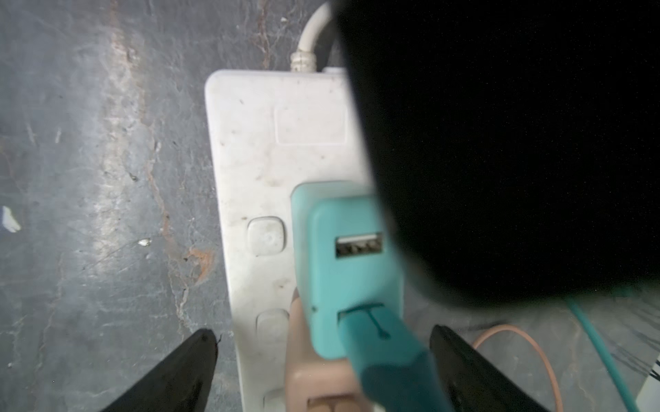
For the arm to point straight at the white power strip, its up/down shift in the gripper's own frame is 7.5 cm up.
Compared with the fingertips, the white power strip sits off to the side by 1.5 cm left.
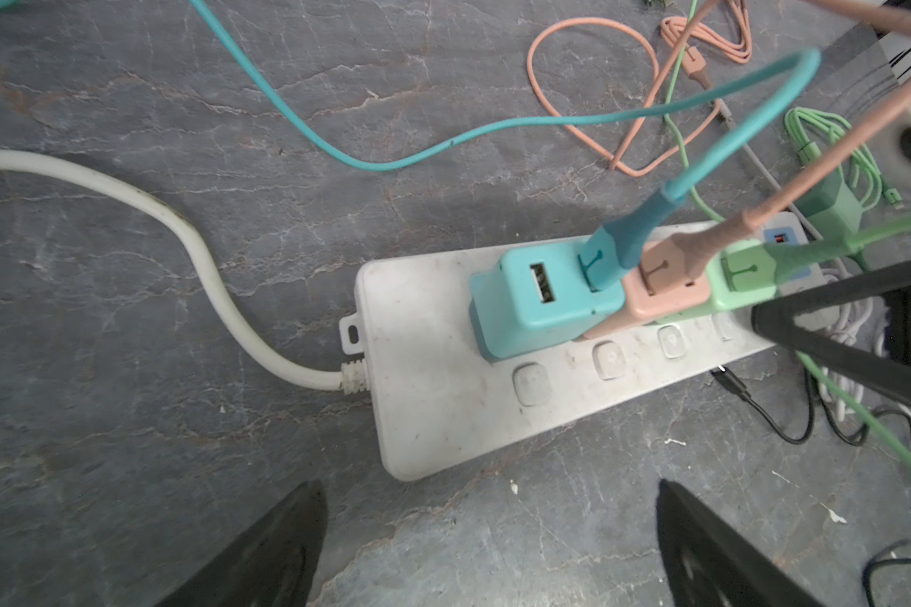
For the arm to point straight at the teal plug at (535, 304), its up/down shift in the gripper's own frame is 3.7 cm up.
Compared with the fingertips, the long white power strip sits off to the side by 1.3 cm left.
